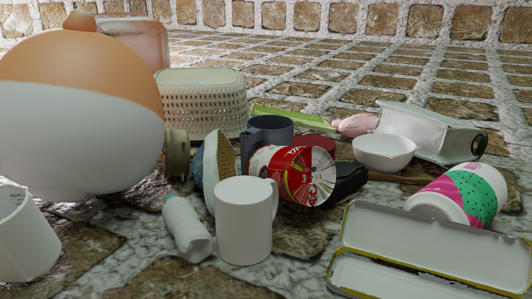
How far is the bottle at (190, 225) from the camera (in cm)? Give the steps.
Edges: (166, 198), (204, 258)
True size ≈ 9.9 cm
Size in pixels = √((204 − 166)² + (258 − 198)²) = 71 px
Focal length ≈ 380 px
Depth = focal length × true size / size in pixels = 380 × 9.9 / 71 = 53.0 cm
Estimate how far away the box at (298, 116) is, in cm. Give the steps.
Edges: (250, 111), (335, 128)
True size ≈ 20.3 cm
Size in pixels = √((335 − 250)² + (128 − 111)²) = 87 px
Depth = focal length × true size / size in pixels = 380 × 20.3 / 87 = 88.7 cm
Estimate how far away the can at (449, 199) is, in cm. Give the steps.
Edges: (415, 193), (500, 212)
True size ≈ 12.1 cm
Size in pixels = √((500 − 415)² + (212 − 193)²) = 87 px
Depth = focal length × true size / size in pixels = 380 × 12.1 / 87 = 52.9 cm
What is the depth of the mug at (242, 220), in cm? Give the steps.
Edges: (246, 175), (246, 266)
True size ≈ 12.1 cm
Size in pixels = 266 − 175 = 91 px
Depth = focal length × true size / size in pixels = 380 × 12.1 / 91 = 50.5 cm
